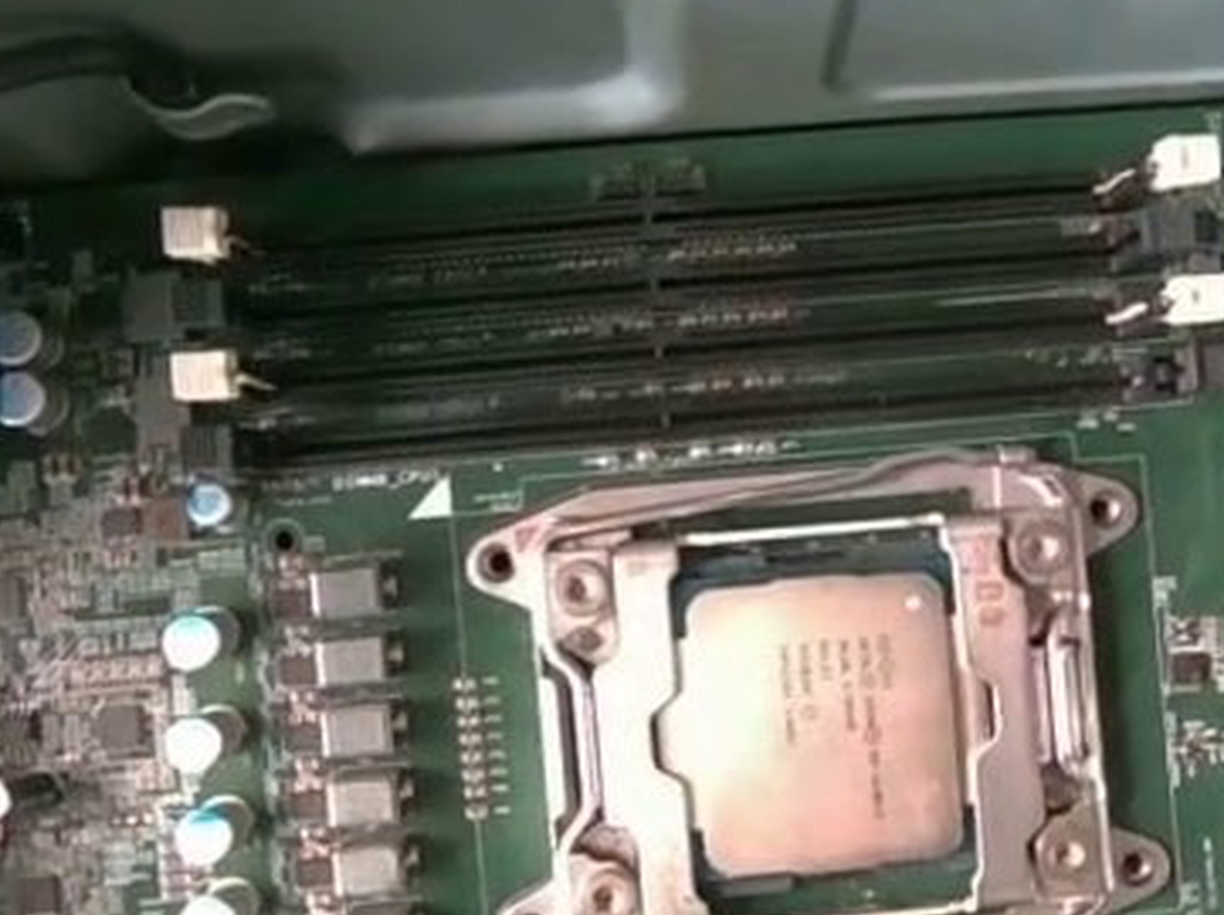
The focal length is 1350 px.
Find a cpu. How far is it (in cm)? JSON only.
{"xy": [832, 713], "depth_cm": 19.9}
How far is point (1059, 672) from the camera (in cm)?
20.2
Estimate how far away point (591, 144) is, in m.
0.209
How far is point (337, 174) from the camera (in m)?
0.206
